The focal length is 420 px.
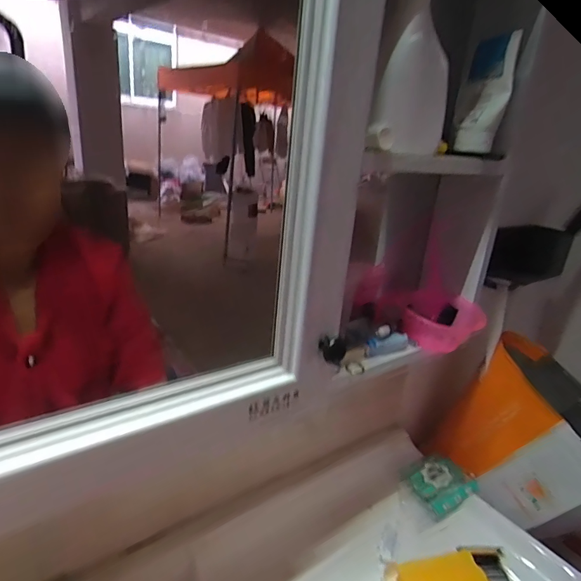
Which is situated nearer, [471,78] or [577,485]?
[471,78]

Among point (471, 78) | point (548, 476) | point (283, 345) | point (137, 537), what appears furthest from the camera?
point (548, 476)

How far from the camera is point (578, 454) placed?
64.4 centimetres

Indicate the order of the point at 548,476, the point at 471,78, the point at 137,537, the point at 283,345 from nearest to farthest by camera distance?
the point at 283,345 < the point at 471,78 < the point at 137,537 < the point at 548,476

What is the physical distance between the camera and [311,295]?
39.3cm

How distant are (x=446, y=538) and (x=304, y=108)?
26.34 inches

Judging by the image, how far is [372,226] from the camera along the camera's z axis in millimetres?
773

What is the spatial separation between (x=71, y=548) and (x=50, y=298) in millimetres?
354

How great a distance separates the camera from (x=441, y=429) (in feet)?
2.572

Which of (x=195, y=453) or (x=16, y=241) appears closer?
(x=16, y=241)

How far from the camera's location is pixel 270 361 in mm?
403

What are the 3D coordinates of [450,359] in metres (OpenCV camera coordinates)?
(0.283, 0.123, 0.740)

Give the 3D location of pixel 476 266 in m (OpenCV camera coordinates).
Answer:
(0.279, -0.036, 0.627)

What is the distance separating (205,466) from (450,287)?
484 mm

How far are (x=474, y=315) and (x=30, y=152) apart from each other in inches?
26.14

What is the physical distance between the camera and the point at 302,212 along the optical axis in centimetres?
35.9

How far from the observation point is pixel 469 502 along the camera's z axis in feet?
2.226

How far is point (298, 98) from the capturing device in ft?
1.070

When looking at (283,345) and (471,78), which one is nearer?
(283,345)

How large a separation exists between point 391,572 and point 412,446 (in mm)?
270

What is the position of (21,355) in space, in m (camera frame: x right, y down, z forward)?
(-0.394, 0.096, 0.612)

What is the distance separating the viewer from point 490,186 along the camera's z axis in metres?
0.586

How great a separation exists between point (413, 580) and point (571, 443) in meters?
0.327
